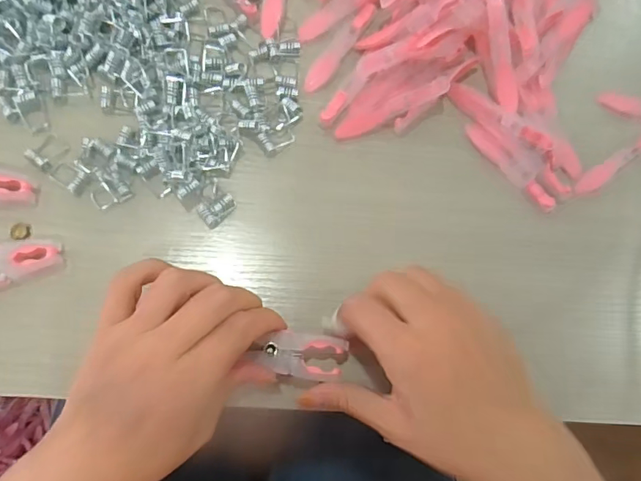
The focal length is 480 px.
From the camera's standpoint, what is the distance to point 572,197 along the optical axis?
33.1cm

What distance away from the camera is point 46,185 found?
29.8 cm

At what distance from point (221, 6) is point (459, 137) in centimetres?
18.4

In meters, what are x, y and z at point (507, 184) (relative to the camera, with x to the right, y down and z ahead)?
(0.125, -0.036, 0.330)

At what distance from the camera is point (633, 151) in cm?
34.5

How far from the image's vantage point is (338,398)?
0.255 m

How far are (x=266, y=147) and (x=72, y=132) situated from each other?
0.121 meters

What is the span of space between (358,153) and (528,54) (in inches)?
5.12

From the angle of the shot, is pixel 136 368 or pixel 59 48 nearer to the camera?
pixel 136 368

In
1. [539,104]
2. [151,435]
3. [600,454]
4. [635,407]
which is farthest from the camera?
[600,454]

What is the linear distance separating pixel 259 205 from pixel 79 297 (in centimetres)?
12.2

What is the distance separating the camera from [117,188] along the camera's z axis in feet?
0.978

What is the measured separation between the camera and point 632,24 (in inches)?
17.87

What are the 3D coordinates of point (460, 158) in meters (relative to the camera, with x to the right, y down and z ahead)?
(0.095, -0.053, 0.336)

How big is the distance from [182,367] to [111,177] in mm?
138

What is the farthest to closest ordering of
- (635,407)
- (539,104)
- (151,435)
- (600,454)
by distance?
(600,454), (539,104), (635,407), (151,435)

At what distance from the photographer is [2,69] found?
31.0cm

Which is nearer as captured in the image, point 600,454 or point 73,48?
point 73,48

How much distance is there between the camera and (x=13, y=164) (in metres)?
0.295

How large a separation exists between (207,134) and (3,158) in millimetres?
120

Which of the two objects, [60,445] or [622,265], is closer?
[60,445]

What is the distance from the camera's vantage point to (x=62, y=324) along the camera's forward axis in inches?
10.97

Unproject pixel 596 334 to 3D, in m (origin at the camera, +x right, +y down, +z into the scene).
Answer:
(0.183, 0.064, 0.315)
